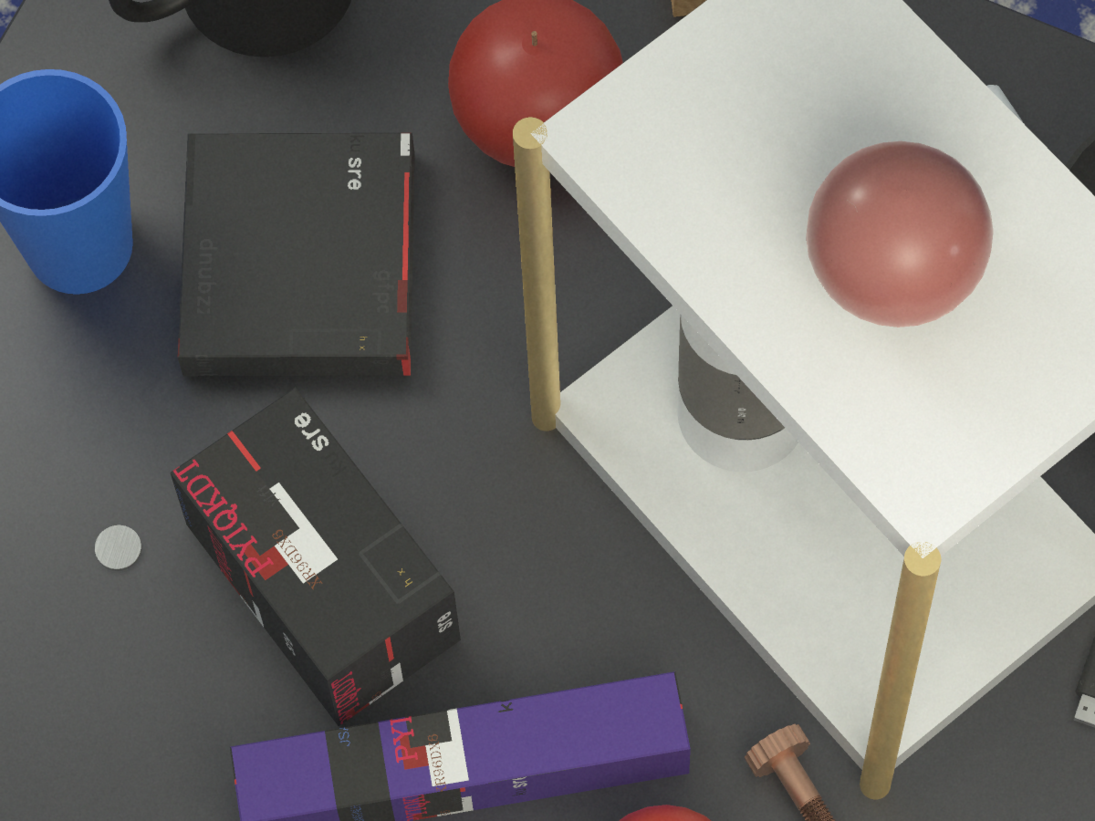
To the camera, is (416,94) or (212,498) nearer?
(212,498)

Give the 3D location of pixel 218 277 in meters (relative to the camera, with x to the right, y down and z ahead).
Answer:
(-0.154, -0.062, 1.769)

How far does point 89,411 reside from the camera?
1771 mm

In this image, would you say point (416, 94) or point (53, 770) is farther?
point (416, 94)

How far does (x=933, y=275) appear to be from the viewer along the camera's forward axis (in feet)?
4.590

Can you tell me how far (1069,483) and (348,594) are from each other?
0.343 meters

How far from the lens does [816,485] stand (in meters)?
1.732

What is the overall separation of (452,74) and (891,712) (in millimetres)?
396

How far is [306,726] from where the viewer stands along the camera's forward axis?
1.711 metres

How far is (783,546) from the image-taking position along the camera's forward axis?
172.1cm

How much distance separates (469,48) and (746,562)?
0.898 feet

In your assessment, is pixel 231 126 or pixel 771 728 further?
pixel 231 126

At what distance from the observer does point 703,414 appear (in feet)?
5.535

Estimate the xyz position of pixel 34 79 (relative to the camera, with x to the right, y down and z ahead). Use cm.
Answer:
(-23.3, -15.0, 171.4)

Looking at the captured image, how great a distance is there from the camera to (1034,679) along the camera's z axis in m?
1.712

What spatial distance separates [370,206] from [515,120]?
0.272 ft

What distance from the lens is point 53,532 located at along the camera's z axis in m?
1.749
